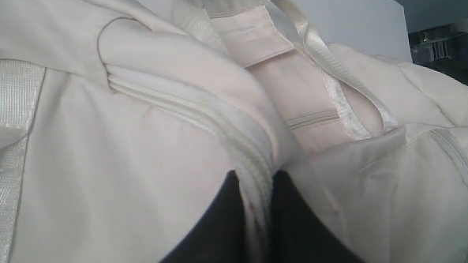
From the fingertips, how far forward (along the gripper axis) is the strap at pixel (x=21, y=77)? Approx. 90 mm
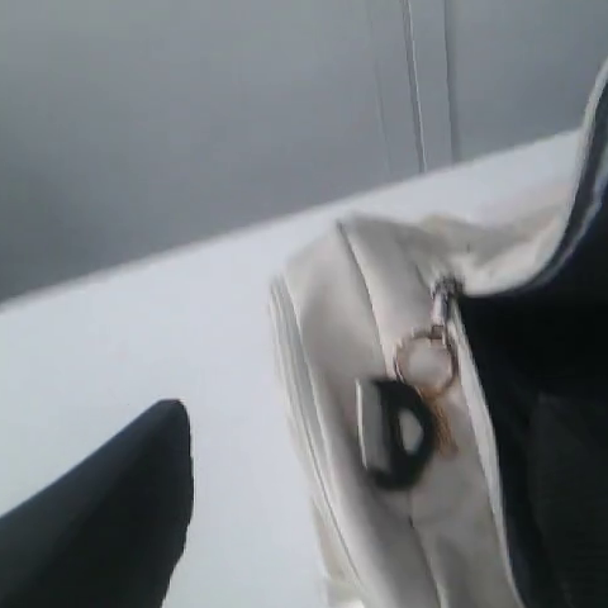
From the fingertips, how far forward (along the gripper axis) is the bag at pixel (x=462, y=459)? Approx. 120 mm
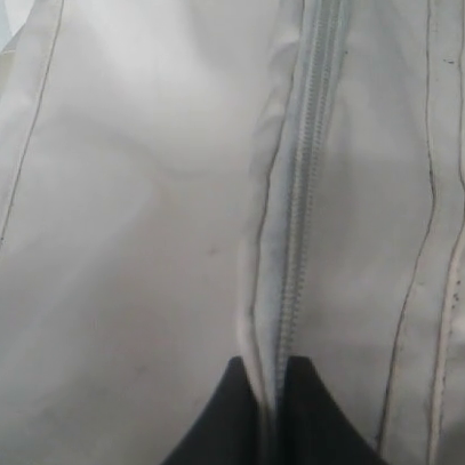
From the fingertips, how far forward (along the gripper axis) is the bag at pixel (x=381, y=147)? Approx. 86 mm
